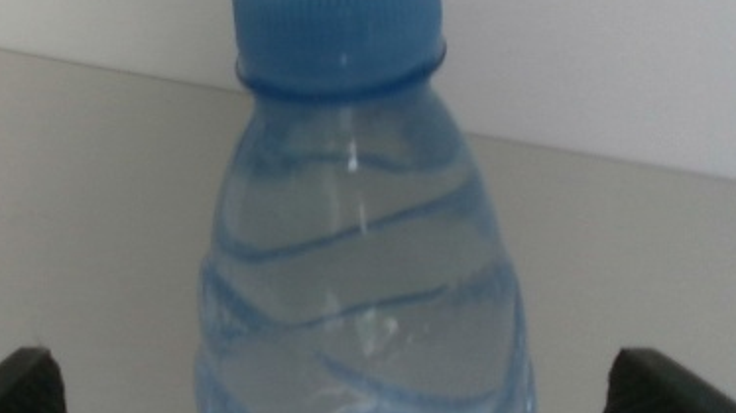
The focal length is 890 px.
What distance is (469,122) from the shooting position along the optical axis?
0.416m

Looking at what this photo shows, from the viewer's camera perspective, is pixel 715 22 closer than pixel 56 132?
Yes

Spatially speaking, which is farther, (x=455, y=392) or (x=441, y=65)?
(x=441, y=65)

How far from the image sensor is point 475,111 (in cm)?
41.1

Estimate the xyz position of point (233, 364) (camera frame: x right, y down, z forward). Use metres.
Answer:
(-0.045, 0.053, 0.297)

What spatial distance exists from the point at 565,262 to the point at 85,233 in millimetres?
195

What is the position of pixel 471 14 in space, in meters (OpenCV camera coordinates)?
(0.044, -0.082, 0.383)

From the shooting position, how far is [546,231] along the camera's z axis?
1.164ft

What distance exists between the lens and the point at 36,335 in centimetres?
31.4

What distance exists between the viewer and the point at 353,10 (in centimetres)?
40.8

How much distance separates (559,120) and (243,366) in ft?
0.594

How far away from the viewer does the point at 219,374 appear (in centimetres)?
29.3

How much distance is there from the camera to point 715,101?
1.176 feet

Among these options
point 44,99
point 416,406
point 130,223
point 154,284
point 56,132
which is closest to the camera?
point 416,406

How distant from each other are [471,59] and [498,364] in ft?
0.507

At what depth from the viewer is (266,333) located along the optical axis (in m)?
0.310

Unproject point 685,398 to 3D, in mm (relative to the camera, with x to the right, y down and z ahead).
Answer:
(34, 21, 102)

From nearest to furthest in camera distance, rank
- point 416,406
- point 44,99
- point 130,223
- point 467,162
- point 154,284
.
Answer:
point 416,406, point 154,284, point 130,223, point 467,162, point 44,99

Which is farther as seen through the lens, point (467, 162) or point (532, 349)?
point (467, 162)

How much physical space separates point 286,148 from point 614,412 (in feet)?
1.034

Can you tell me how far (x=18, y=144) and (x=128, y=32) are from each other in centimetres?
8.9

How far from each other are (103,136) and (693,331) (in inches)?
11.32

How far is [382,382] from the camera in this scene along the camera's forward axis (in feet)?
0.946
